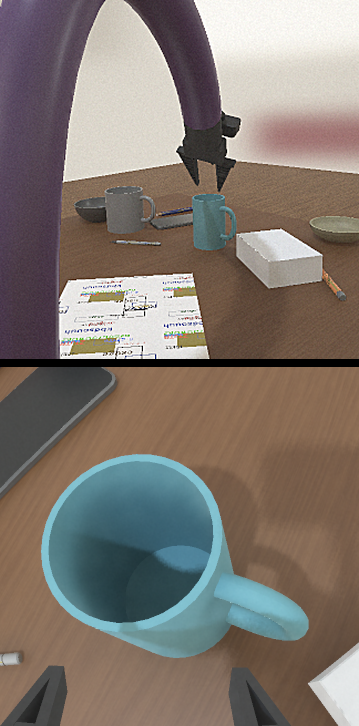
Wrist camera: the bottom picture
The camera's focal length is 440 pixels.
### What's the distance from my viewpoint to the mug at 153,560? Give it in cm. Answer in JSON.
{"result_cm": 24.9}

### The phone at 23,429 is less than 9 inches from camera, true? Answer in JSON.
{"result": false}

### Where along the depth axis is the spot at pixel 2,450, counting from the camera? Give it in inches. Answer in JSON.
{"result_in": 11.6}

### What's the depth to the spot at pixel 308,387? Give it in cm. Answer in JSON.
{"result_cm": 27.4}

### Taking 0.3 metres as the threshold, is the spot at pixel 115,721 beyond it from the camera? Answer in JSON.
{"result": false}

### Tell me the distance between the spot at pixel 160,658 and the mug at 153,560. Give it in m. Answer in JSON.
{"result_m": 0.055}

